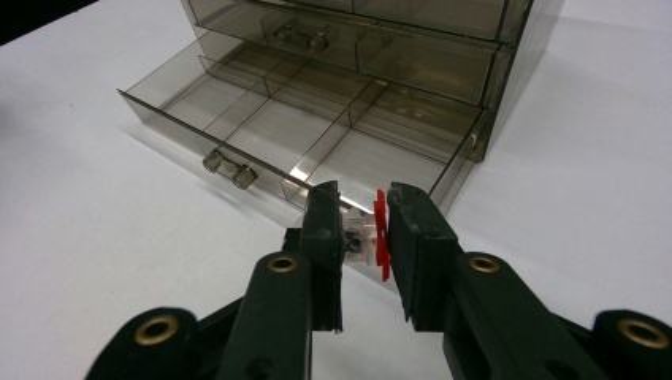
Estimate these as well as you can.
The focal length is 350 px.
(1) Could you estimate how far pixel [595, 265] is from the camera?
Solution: About 153mm.
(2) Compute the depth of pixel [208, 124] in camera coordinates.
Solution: About 247mm from the camera.
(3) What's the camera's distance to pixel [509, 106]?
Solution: Looks like 200mm.
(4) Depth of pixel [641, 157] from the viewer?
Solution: 185mm from the camera.
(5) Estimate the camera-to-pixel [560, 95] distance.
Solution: The depth is 221mm.
